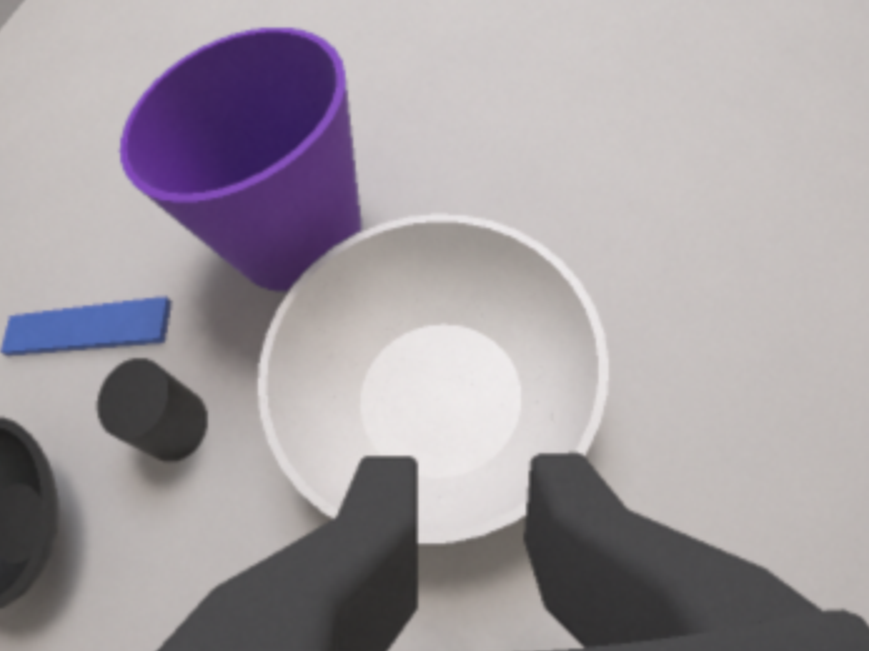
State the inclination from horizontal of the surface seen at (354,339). Around 45°
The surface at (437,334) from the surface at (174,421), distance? Around 4 in
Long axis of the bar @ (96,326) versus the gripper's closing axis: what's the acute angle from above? Around 1°
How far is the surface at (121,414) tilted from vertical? Around 90°
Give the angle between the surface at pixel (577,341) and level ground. Around 67°
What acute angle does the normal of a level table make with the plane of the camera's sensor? Around 63°
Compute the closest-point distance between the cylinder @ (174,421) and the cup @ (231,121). Around 2 in
